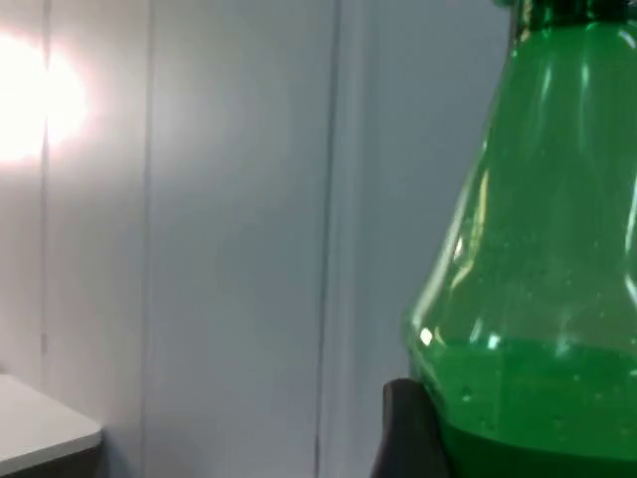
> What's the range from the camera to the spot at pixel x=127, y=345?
Approximately 41.2 in
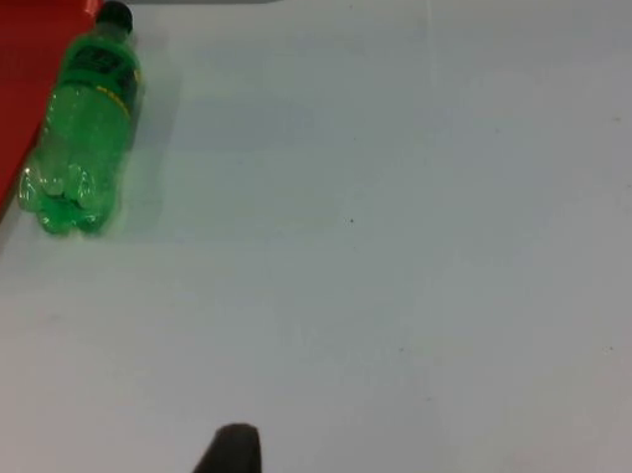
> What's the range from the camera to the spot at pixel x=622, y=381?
Approximately 17.6 in
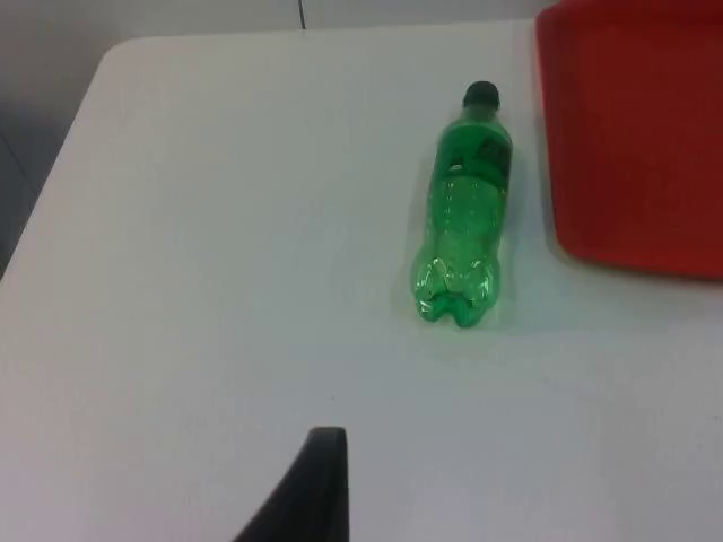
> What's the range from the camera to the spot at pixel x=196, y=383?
Approximately 18.6 in
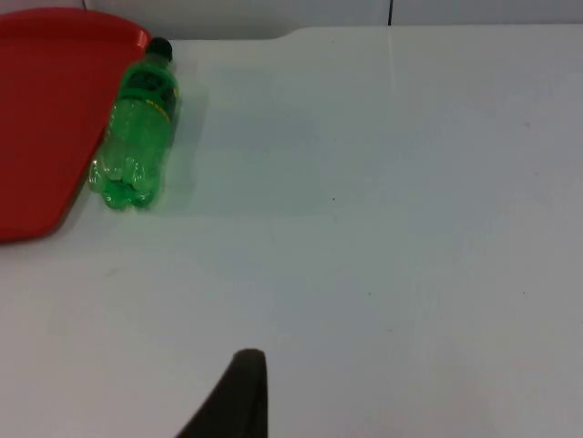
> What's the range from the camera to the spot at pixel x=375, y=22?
Approximately 28.8 in
